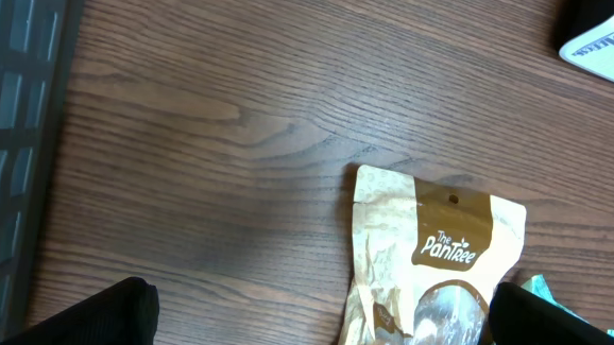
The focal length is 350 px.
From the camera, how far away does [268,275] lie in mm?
259

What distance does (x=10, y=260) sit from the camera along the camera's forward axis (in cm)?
19.6

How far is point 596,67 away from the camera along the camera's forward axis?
0.257 m

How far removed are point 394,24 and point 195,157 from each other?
0.173m

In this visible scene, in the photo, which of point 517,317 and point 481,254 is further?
point 481,254

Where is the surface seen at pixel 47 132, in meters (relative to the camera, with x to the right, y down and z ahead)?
(-0.156, -0.024, 0.211)

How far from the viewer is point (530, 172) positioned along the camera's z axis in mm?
274

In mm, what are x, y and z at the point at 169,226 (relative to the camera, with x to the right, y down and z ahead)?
(-98, 39, 248)

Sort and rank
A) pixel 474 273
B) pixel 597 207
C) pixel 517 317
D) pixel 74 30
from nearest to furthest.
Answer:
1. pixel 517 317
2. pixel 74 30
3. pixel 474 273
4. pixel 597 207

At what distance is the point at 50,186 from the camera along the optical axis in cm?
23.7

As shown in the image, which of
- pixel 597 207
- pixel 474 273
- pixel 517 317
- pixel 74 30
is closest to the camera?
pixel 517 317

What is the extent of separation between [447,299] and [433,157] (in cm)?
10.9

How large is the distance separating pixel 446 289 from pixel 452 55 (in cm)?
17.7

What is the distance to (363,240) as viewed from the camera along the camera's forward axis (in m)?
0.227

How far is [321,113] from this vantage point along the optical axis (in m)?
0.252

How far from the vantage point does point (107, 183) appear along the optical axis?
24.1 centimetres

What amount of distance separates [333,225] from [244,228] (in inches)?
2.58

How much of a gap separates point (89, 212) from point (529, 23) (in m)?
0.355

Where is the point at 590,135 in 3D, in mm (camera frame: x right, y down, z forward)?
(236, -31, 277)

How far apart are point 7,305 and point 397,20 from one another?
310 millimetres

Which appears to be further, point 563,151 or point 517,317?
point 563,151

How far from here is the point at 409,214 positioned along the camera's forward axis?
0.753 ft

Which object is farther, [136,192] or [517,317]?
[136,192]
